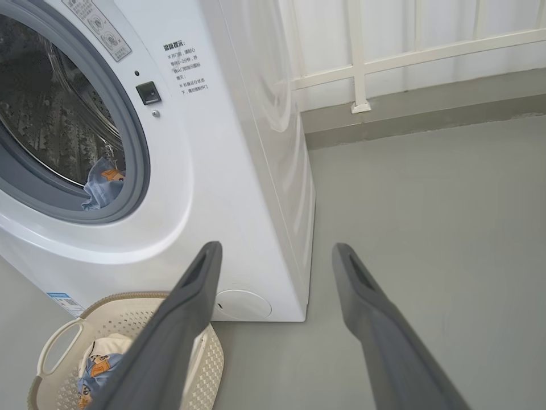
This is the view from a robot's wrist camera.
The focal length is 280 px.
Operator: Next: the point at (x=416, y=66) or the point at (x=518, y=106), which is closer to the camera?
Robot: the point at (x=518, y=106)
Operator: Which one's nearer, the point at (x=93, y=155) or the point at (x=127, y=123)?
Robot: the point at (x=127, y=123)
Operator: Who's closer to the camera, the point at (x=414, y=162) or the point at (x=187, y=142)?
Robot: the point at (x=187, y=142)
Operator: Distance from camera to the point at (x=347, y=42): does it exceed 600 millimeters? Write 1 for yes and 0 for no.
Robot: 1
